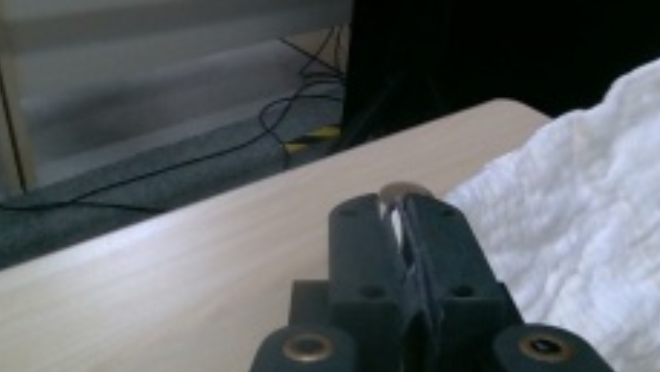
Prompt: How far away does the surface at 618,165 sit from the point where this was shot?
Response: 21.2 cm

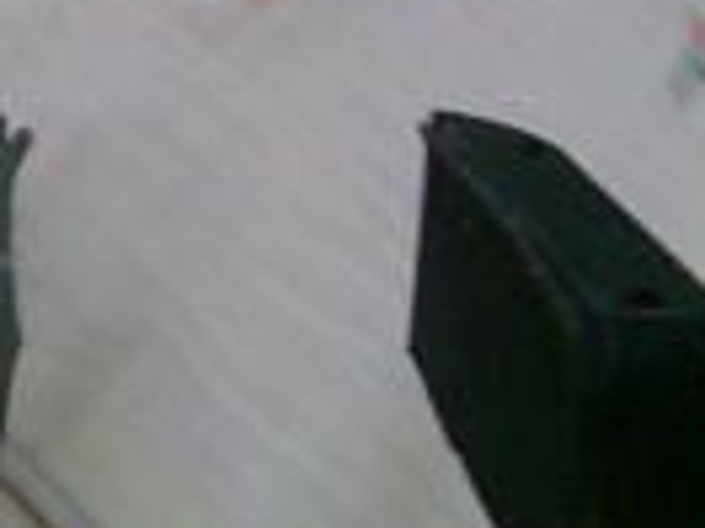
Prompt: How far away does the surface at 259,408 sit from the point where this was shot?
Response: 16.2 cm

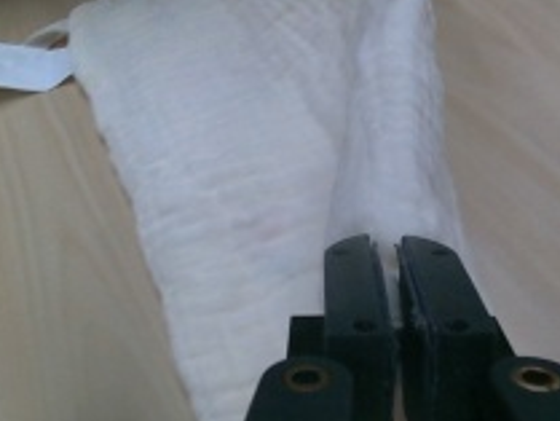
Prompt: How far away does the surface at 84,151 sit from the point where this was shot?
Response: 24.8 cm

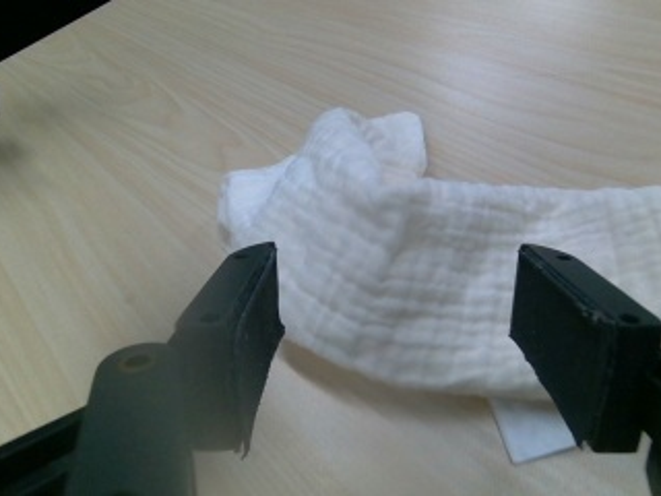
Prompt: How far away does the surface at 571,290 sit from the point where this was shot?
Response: 7.7 cm

